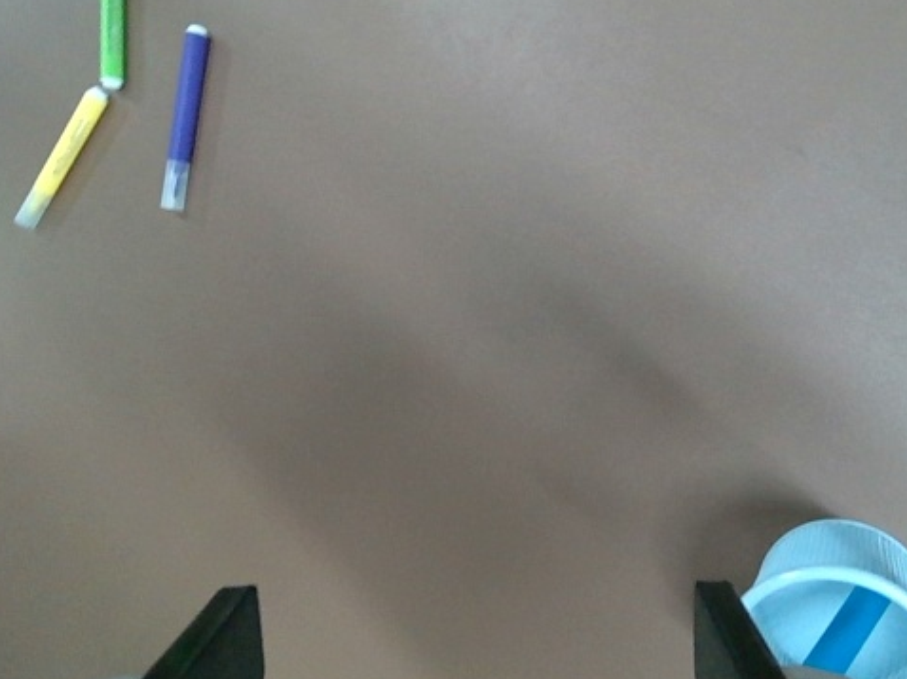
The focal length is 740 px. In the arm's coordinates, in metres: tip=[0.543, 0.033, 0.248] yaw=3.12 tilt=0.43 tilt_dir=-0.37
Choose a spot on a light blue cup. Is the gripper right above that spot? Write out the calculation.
Light blue cup: pixel (839, 600)
Going straight down, the gripper lands at: (684, 447)
Gap right in the image ≈ 0.075 m
Gap up in the image ≈ -0.067 m
Image right, in the arm's axes = (cos(yaw), sin(yaw)) = (cos(3.12), sin(3.12)) = (-1.000, 0.022)
Image up, in the arm's axes = (-sin(yaw), cos(yaw)) = (-0.022, -1.000)
Move = gap right × image right + gap up × image up = 0.075 × (-1.000, 0.022) + (-0.067) × (-0.022, -1.000) = (-0.074, 0.069) m
Target = tip + move = (0.543, 0.033) + (-0.074, 0.069) = (0.469, 0.102) m
Length of the move = √((-0.074)² + 0.069²) = 0.101 m
Lined up (within 0.02 m)? 0.101 ≥ 0.02, so no
